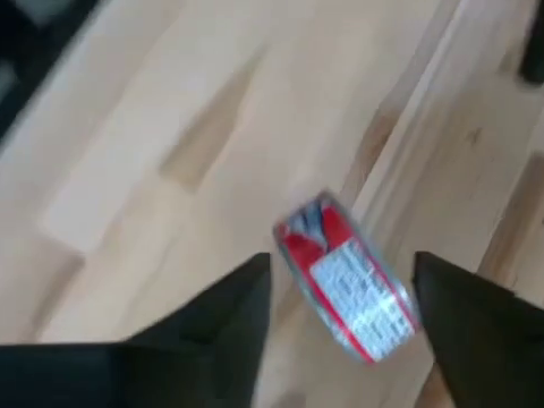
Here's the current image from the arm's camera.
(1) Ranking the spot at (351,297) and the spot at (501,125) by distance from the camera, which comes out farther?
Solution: The spot at (501,125), I'd say.
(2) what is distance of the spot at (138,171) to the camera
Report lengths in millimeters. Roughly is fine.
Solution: 257 mm from the camera.
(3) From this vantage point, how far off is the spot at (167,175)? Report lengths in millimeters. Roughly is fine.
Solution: It's 254 mm away.
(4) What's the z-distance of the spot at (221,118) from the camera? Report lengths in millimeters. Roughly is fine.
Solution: Close to 257 mm.
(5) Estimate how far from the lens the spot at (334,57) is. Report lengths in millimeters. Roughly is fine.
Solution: The spot at (334,57) sits about 255 mm away.
